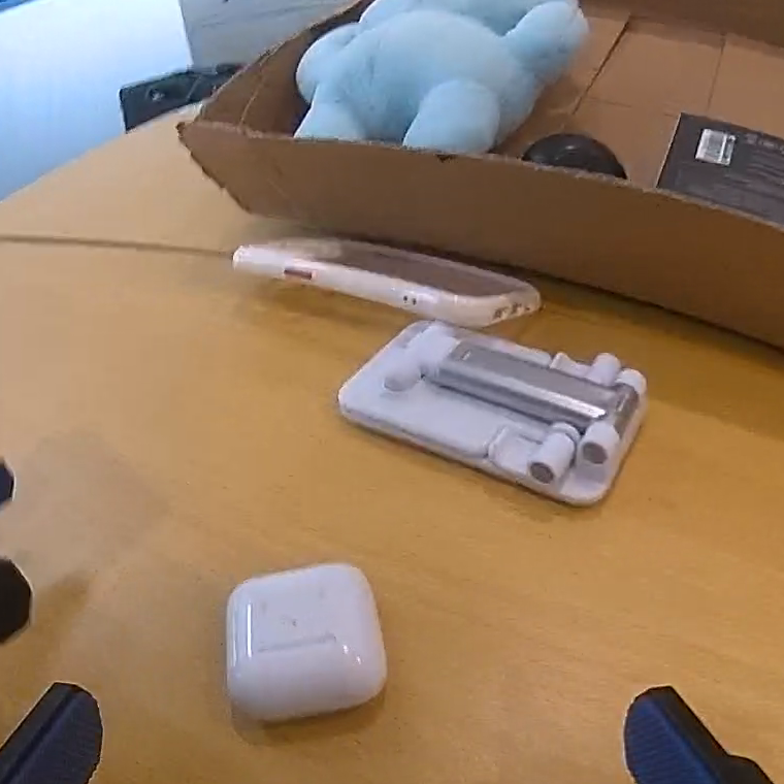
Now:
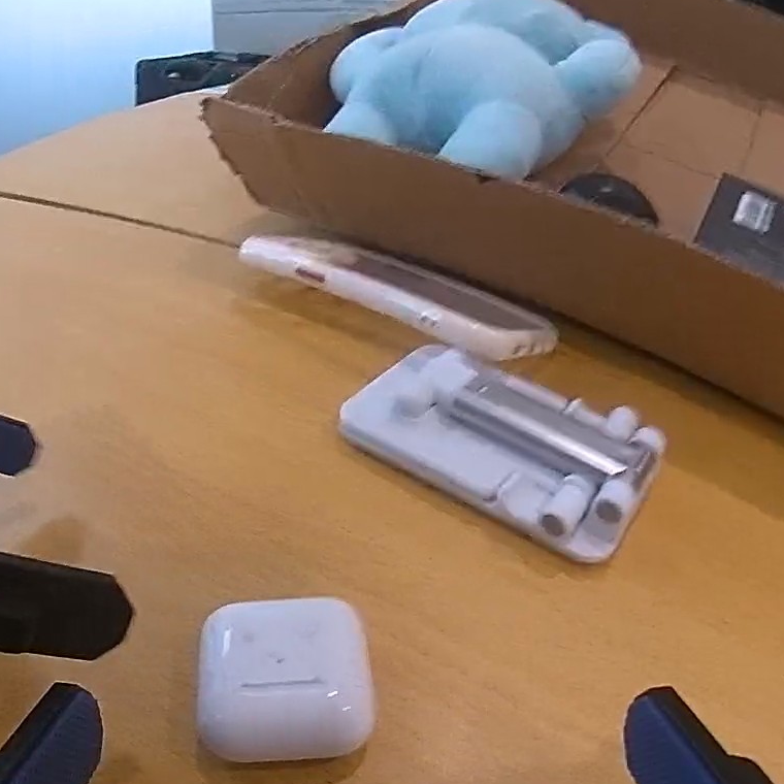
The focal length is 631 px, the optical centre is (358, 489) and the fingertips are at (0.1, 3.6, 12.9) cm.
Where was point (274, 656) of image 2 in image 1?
[289, 620]
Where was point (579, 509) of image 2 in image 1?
[566, 454]
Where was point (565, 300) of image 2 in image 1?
[542, 260]
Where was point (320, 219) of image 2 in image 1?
[305, 218]
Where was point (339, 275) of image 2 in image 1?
[324, 270]
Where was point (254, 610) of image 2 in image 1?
[270, 582]
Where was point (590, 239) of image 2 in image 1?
[553, 199]
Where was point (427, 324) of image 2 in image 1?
[409, 303]
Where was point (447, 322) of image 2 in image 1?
[428, 298]
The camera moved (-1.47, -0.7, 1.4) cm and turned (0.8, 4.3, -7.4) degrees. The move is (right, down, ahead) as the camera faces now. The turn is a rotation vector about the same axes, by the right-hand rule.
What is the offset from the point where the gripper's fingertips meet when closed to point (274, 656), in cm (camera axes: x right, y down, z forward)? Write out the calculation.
In image 1: (289, 620)
Lens distortion: small
Without the rotation = (289, 620) rotated by (-0.8, -4.3, 7.4) degrees = (223, 618)
Parallax in x = 223 - 274 = -51 px
Pixels from centre = 223 - 358 = -135 px
Depth = (focal length * move right - pixels from centre * move ahead) / parallax = (631 * (-1.47) - (-135) * 1.4) / (-51) = (-927.57 - (-189)) / (-51) = -738.57 / (-51) = 14.5 cm
Right of the camera: about -2.0 cm
Down from the camera: about 4.0 cm
Offset = (right, down, depth) - fingertips = (-2.0, 4.0, 14.5) - (0.1, 3.6, 12.9) = (-2.1, 0.4, 1.6) cm
Between the fingers? maybe
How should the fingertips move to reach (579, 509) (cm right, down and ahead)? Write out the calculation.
In image 1: (566, 454)
Lens distortion: small
Without the rotation = (566, 454) rotated by (-0.8, -4.3, 7.4) degrees = (517, 487)
Parallax in x = 517 - 579 = -62 px
Pixels from centre = 517 - 358 = 159 px
Depth = (focal length * move right - pixels from centre * move ahead) / parallax = (631 * (-1.47) - 159 * 1.4) / (-62) = (-927.57 - 222.6) / (-62) = -1150.17 / (-62) = 18.6 cm
Right of the camera: about 6.7 cm
Down from the camera: about 0.6 cm
Offset = (right, down, depth) - fingertips = (6.7, 0.6, 18.6) - (0.1, 3.6, 12.9) = (6.6, -3.0, 5.7) cm
Between the fingers? no
